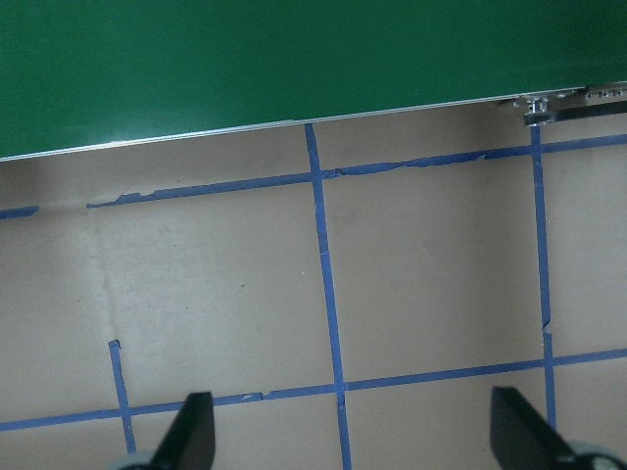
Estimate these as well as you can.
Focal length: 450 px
<question>i need the depth for the surface at <282, 300>
(Unit: m)</question>
<answer>0.51 m</answer>
<question>If I'm looking through this camera, how far away is the surface at <231, 423> in m?</question>
<answer>0.52 m</answer>
<question>Calculate the distance from the surface at <139, 31> to the surface at <231, 423>. (Unit: m)</question>
<answer>0.42 m</answer>
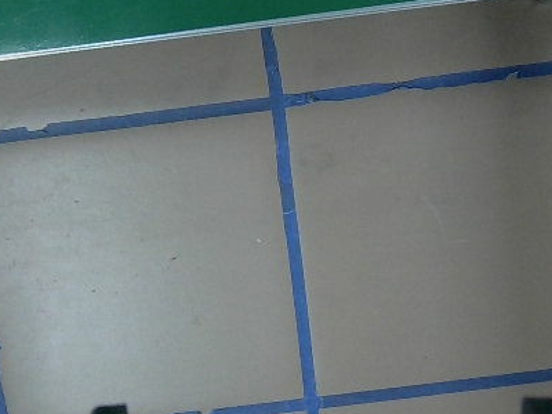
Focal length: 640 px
<question>i need the depth for the surface at <89, 174>
(Unit: m)</question>
<answer>0.49 m</answer>
<question>If I'm looking through this camera, how far away is the surface at <101, 184> in m?</question>
<answer>0.49 m</answer>
<question>Calculate the distance from the surface at <101, 184> to the surface at <204, 146>. (Unit: m)</question>
<answer>0.08 m</answer>
